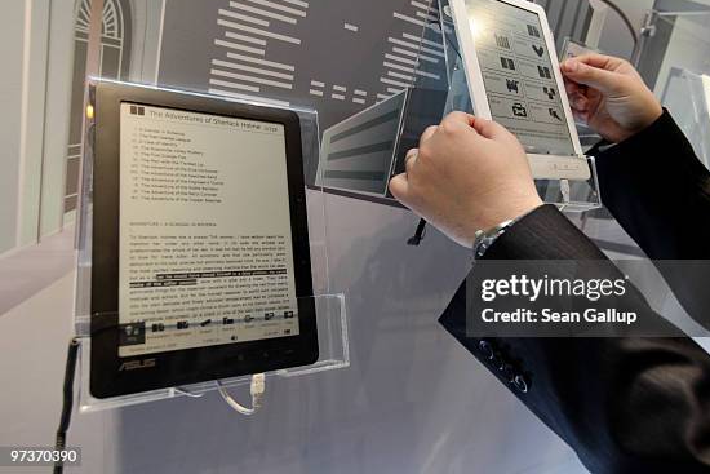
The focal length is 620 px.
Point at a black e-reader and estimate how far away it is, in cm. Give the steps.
Location: (195, 242)
Endpoints: (187, 94), (203, 381)
Size in the image = sqrt((203 - 187)^2 + (381 - 94)^2) = 287 px
Real size: about 20.5 cm
Distance = focal length * real size / size in the image = 620 * 20.5 / 287 = 44.3 cm
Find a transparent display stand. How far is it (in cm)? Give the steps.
Location: (319, 267)
Endpoints: (76, 327), (327, 260)
Size in the image = sqrt((327 - 76)^2 + (327 - 260)^2) = 260 px
Real size: about 20.9 cm
Distance = focal length * real size / size in the image = 620 * 20.9 / 260 = 49.8 cm
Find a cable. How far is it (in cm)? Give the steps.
Location: (253, 394)
Endpoints: (225, 401), (265, 389)
Size in the image = sqrt((265 - 225)^2 + (401 - 389)^2) = 42 px
Real size: about 3.1 cm
Distance = focal length * real size / size in the image = 620 * 3.1 / 42 = 45.8 cm
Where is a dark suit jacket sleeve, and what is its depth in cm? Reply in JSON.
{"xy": [693, 230], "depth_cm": 62.8}
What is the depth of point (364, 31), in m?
0.63
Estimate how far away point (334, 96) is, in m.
0.62
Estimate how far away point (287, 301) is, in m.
0.47
